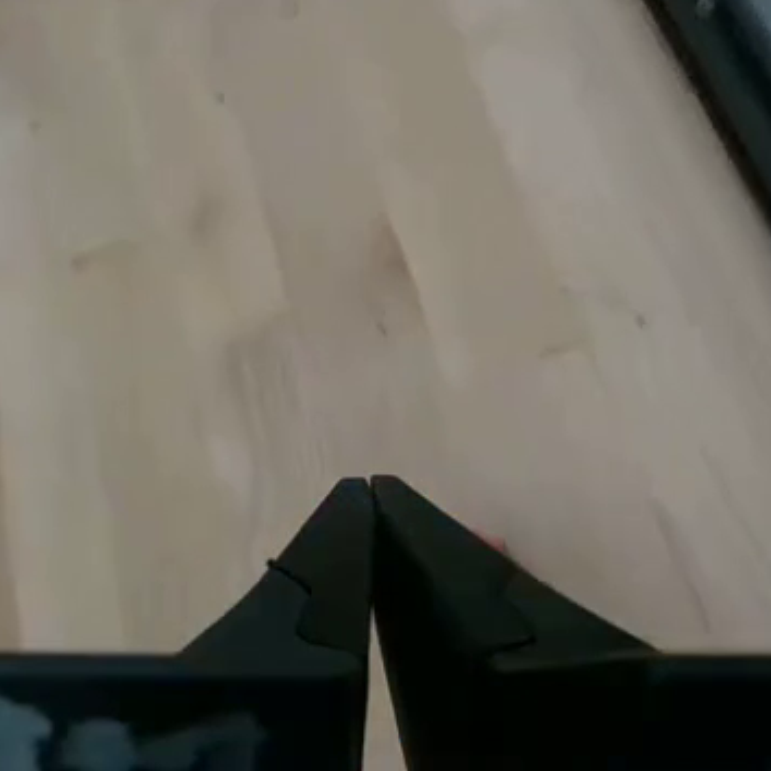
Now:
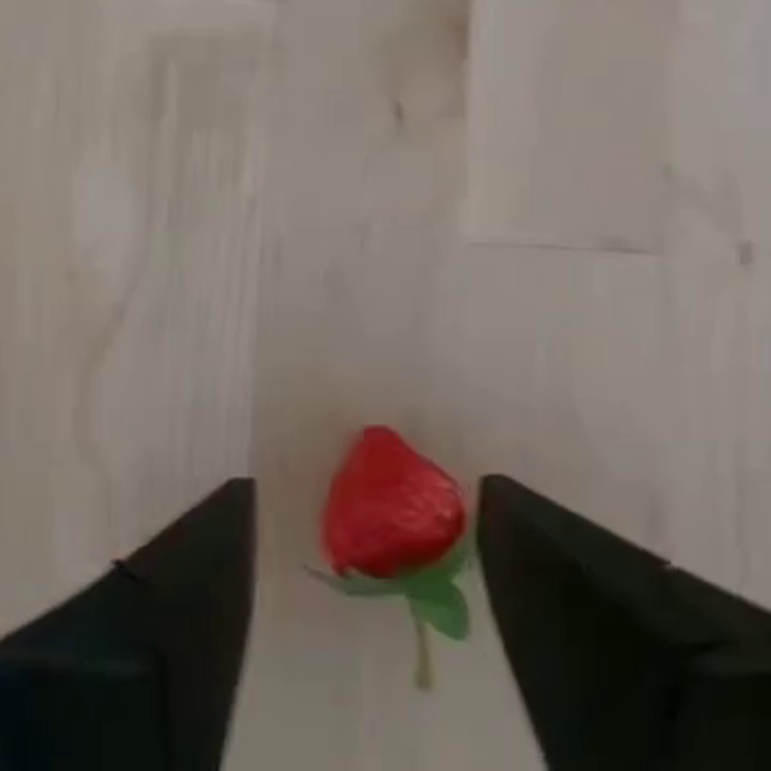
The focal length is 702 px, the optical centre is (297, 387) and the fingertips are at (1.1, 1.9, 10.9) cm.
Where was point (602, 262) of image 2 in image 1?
[547, 364]
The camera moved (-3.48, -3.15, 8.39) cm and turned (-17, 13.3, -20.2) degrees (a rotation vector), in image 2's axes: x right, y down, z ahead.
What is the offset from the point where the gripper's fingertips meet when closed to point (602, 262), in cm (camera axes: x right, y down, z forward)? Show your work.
Match in image 1: (547, 364)
Lens distortion: small
With the camera's turn undone = (547, 364) rotated by (17, -13.3, 20.2) degrees = (412, 218)
Shift in x = 412 - 602 = -190 px
Pixels from centre = 412 - 297 = 115 px
Depth = (focal length * move right - pixels from centre * move ahead) / shift = (702 * (-3.48) - 115 * 8.39) / (-190) = (-2442.96 - 964.85) / (-190) = -3407.81 / (-190) = 17.9 cm
Right of the camera = (x - centre x) * depth / focal length = (602 - 297) * 17.9 / 702 = 7.8 cm
Down from the camera = (y - centre y) * depth / focal length = (262 - 387) * 17.9 / 702 = -3.2 cm
From the fingertips = (right, down, depth) - fingertips = (7.8, -3.2, 17.9) - (1.1, 1.9, 10.9) = (6.7, -5.1, 7.0) cm
Between the fingers? no
